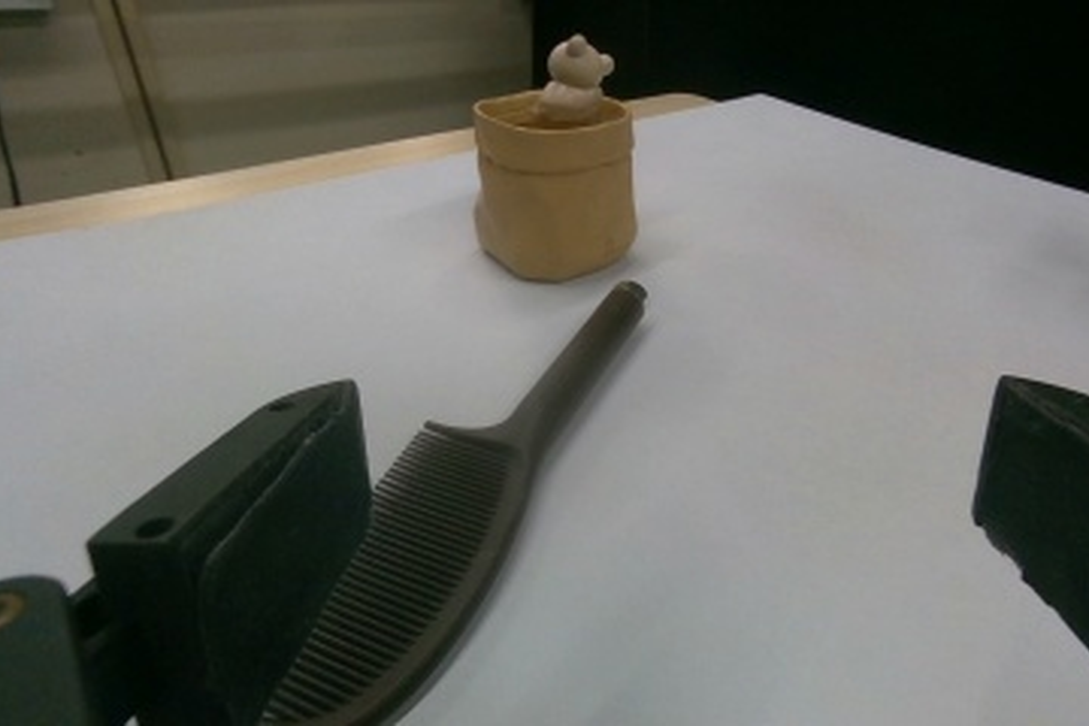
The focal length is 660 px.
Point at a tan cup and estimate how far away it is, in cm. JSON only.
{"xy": [558, 204], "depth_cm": 30.4}
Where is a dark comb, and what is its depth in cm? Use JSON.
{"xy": [452, 494], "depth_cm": 20.5}
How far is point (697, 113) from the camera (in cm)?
60.8
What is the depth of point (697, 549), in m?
0.207
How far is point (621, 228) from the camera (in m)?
0.340
